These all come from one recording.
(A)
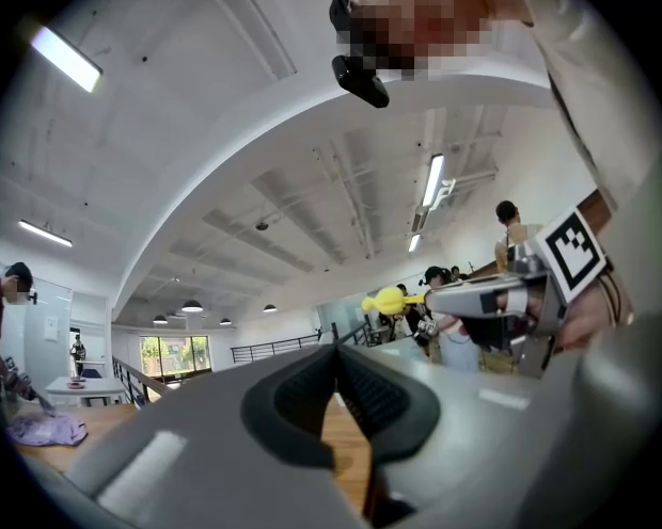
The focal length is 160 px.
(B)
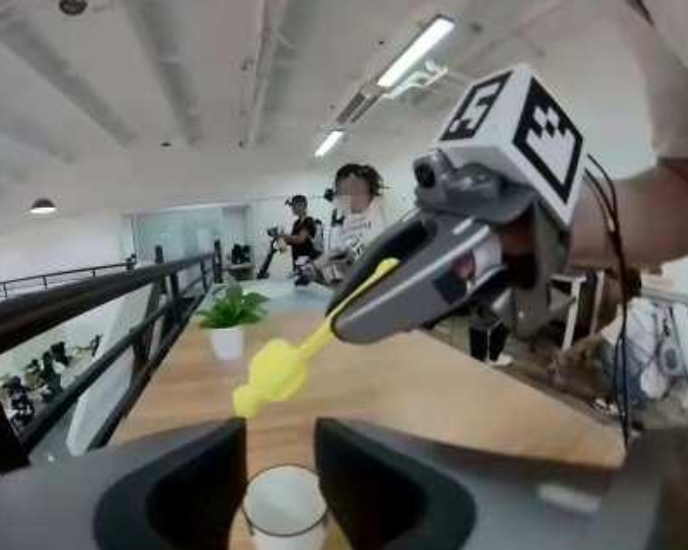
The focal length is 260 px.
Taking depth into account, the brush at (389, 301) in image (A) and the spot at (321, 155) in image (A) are 2.4 m apart.
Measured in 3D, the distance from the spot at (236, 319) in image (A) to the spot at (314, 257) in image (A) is 5.1 m.
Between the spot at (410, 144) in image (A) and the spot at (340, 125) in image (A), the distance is 2.2 m.
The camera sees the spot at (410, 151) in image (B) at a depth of 4.9 m.
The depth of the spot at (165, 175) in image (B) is 4.6 m.
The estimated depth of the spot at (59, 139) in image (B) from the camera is 2.8 m.
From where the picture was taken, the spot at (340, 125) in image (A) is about 0.7 m away.
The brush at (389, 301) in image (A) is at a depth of 0.2 m.
